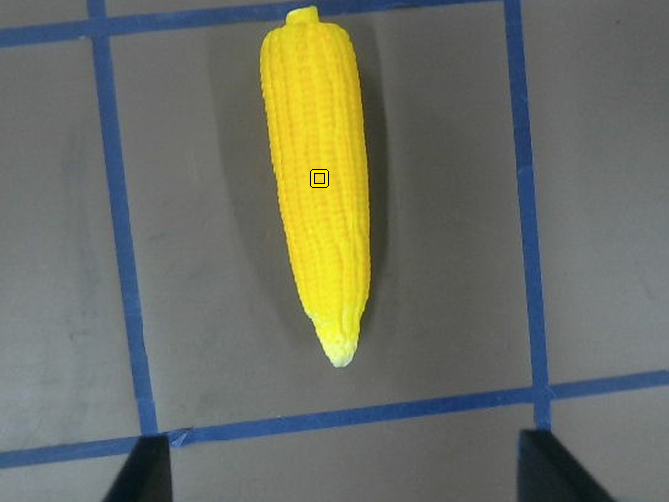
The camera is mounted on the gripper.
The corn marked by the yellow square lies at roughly 29.1 cm from the camera.
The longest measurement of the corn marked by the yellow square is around 19.1 cm.
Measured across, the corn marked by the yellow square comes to 4.9 cm.
